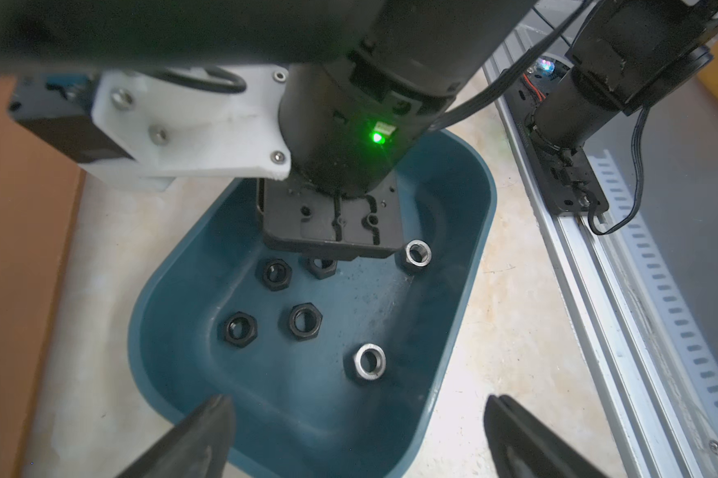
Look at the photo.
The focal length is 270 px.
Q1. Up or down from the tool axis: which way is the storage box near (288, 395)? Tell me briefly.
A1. Shift down.

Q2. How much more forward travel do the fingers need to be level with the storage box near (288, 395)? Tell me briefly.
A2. Around 65 mm to go.

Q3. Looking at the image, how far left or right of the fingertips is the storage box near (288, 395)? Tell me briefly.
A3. About 43 mm left.

